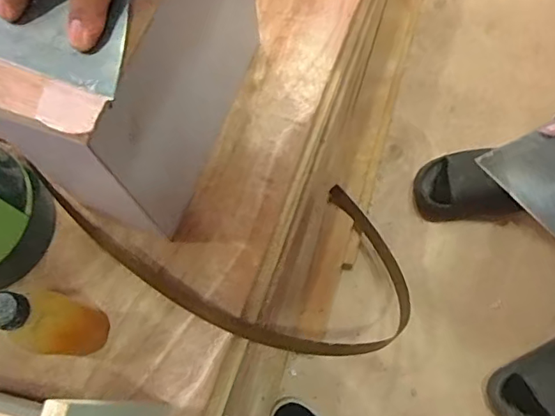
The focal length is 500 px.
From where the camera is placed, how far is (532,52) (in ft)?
3.35

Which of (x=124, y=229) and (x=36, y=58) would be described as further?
(x=124, y=229)

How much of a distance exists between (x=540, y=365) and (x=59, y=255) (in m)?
0.74

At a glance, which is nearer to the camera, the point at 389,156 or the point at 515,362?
the point at 515,362

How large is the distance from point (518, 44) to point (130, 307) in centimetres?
92.3

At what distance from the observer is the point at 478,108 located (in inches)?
39.44

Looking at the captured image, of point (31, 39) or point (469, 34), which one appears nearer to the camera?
point (31, 39)

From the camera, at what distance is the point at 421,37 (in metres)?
1.06

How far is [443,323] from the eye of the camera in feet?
2.87

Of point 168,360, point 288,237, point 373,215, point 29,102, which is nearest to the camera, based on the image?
point 29,102

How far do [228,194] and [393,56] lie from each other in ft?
1.89

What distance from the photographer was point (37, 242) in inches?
23.39

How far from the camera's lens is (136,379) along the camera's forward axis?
0.55m

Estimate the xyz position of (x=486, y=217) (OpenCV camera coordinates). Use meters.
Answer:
(0.382, 0.017, 0.929)

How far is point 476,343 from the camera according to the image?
0.86m

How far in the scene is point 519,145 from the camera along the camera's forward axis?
339 millimetres

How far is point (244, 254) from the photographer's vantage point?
0.59m

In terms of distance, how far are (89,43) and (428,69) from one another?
88.6cm

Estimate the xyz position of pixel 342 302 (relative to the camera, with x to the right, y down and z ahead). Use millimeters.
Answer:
(115, 168, 893)

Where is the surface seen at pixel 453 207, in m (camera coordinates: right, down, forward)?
(0.321, -0.002, 0.929)

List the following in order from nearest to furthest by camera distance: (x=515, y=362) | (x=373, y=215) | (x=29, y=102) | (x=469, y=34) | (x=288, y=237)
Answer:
1. (x=29, y=102)
2. (x=288, y=237)
3. (x=515, y=362)
4. (x=373, y=215)
5. (x=469, y=34)

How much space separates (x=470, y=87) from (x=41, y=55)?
90.8 cm

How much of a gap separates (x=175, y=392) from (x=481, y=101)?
80.2 cm
